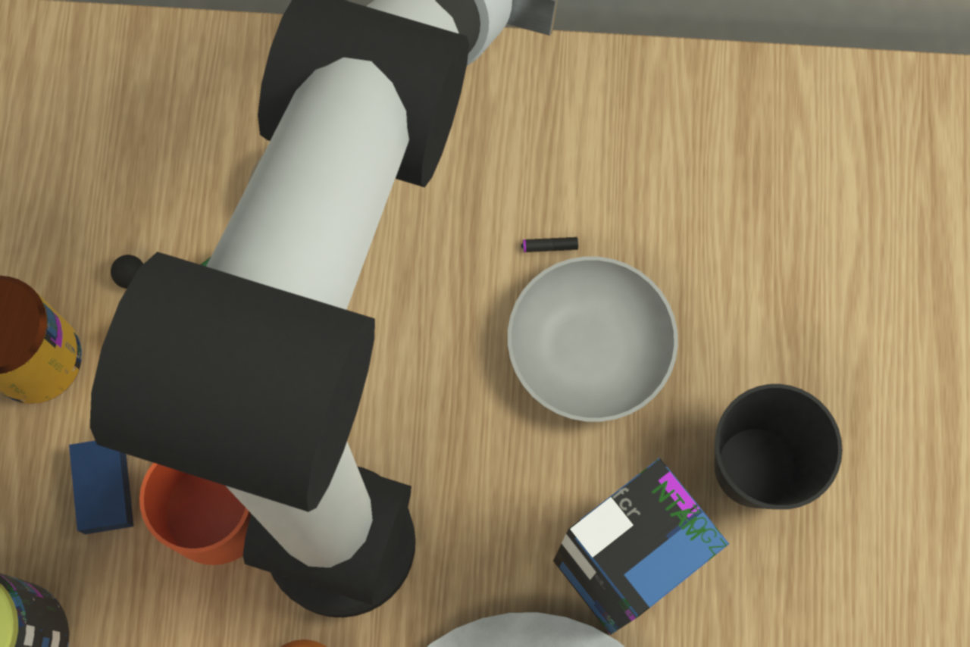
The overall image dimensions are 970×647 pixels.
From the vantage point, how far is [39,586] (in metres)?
1.143

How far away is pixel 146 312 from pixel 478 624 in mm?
586

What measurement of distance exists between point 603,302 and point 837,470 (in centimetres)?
23.2

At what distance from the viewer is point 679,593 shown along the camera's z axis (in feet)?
3.789

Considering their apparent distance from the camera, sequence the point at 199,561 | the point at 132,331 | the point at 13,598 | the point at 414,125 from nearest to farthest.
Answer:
1. the point at 132,331
2. the point at 414,125
3. the point at 13,598
4. the point at 199,561

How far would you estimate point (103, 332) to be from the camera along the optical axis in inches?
47.39

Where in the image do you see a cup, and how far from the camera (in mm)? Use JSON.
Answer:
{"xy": [777, 448], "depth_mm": 1180}

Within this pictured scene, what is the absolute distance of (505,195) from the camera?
123.5cm

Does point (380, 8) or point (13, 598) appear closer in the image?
point (380, 8)

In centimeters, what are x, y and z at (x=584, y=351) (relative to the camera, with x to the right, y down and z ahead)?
(7.8, 2.2, 119.8)

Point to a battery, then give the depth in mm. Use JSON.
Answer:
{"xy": [550, 244], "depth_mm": 1214}

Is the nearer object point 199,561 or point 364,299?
point 199,561

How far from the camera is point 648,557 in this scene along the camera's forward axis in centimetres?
96.2

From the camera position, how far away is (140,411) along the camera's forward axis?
1.972 feet

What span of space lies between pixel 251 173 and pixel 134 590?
33.4 centimetres

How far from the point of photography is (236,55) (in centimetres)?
126.4

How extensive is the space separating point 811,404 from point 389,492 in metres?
0.315

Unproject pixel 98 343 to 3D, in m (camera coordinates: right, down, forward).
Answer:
(-0.305, 0.016, 1.201)

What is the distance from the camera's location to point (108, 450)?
3.790 feet
